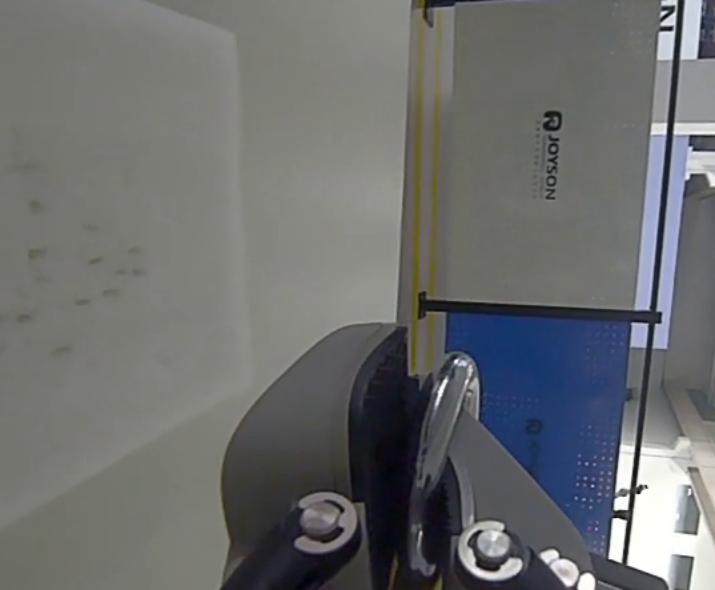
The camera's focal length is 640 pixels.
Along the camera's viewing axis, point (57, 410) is 26cm out.
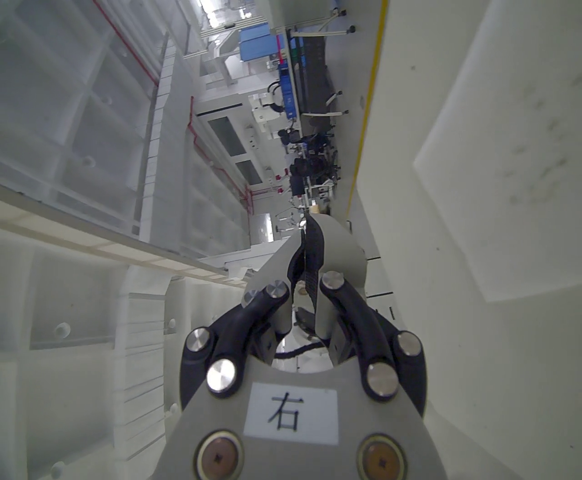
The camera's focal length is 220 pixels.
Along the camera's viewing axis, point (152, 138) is 365cm out.
